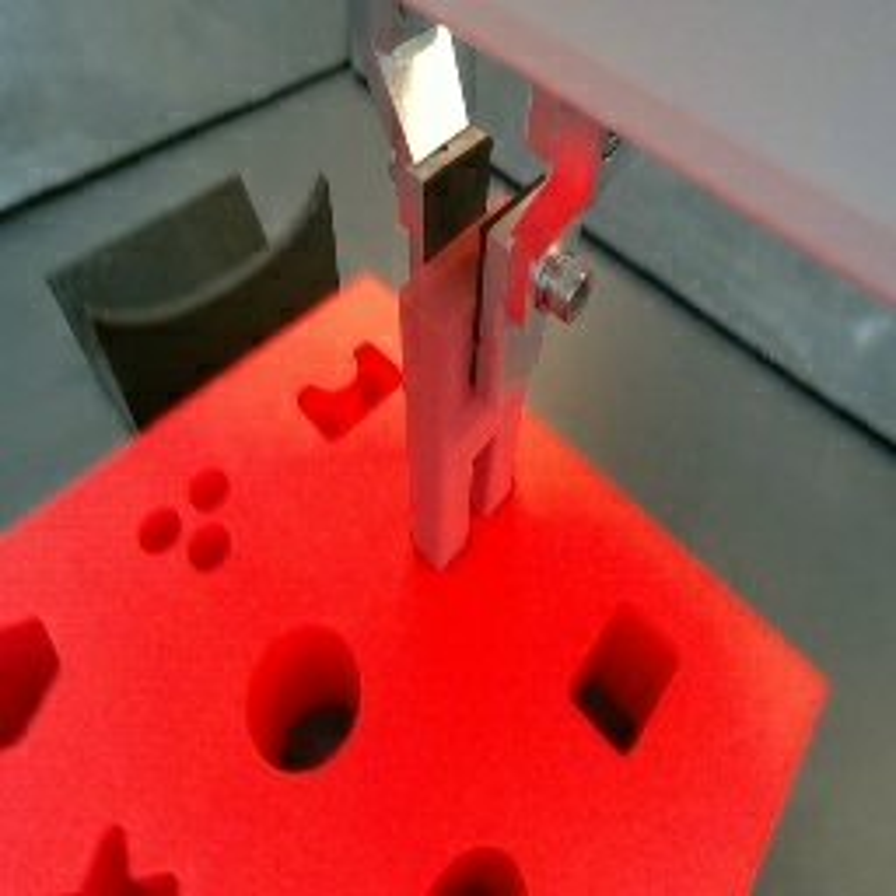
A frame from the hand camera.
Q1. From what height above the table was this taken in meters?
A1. 0.215

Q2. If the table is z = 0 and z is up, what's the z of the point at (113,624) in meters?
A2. 0.050

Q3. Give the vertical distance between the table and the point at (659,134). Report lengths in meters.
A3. 0.182

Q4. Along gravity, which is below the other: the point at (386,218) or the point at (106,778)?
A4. point at (386,218)

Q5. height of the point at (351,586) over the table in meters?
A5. 0.050

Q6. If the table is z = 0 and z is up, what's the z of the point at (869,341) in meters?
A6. 0.024

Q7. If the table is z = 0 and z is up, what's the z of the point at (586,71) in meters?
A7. 0.185

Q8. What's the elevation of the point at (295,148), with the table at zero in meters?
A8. 0.000

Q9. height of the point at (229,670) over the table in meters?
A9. 0.050

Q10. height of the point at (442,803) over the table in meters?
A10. 0.050

